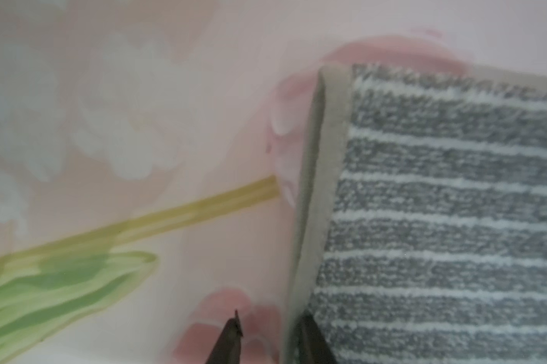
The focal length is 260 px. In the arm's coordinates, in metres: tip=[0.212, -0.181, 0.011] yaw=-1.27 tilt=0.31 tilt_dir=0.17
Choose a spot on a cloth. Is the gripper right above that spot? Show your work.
Cloth: pixel (469, 276)
Going straight down, the gripper lands at: (271, 323)
Gap right in the image: about 0.069 m
Gap up in the image: about 0.020 m
Image right, in the arm's axes = (cos(yaw), sin(yaw)) = (cos(-1.27), sin(-1.27)) = (0.296, -0.955)
Image up, in the arm's axes = (-sin(yaw), cos(yaw)) = (0.955, 0.296)
Move = gap right * image right + gap up * image up = 0.069 * (0.296, -0.955) + 0.020 * (0.955, 0.296) = (0.040, -0.060) m
Target = tip + move = (0.212, -0.181) + (0.040, -0.060) = (0.252, -0.241) m
Length of the move = sqrt(0.040^2 + (-0.060)^2) = 0.072 m
Lined up (within 0.02 m)? 0.072 >= 0.02, so no
